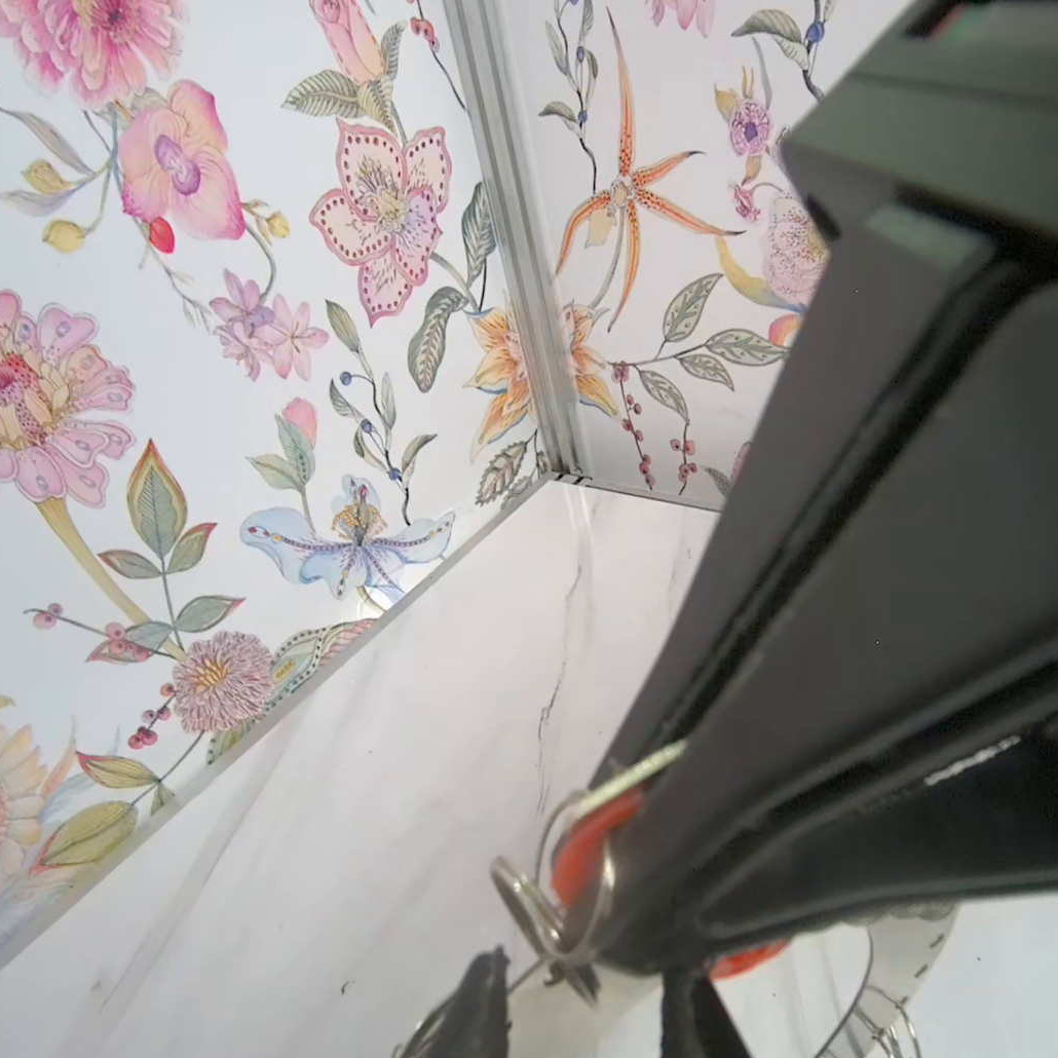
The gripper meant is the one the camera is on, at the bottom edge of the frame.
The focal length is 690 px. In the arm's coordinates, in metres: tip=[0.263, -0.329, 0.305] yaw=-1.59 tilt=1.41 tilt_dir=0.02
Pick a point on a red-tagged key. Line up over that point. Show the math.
Red-tagged key: pixel (586, 833)
Where the gripper would land: below the image
Error right in the image: about 0.007 m
Error up in the image: about 0.004 m
Image right, in the arm's axes = (cos(yaw), sin(yaw)) = (cos(-1.59), sin(-1.59)) = (-0.019, -1.000)
Image up, in the arm's axes = (-sin(yaw), cos(yaw)) = (1.000, -0.019)
Move = error right * image right + error up * image up = 0.007 * (-0.019, -1.000) + 0.004 * (1.000, -0.019) = (0.004, -0.007) m
Target = tip + move = (0.263, -0.329) + (0.004, -0.007) = (0.267, -0.336) m
Length of the move = sqrt(0.004^2 + (-0.007)^2) = 0.008 m
Lined up before moving (within 0.02 m)? 0.008 < 0.02, so yes
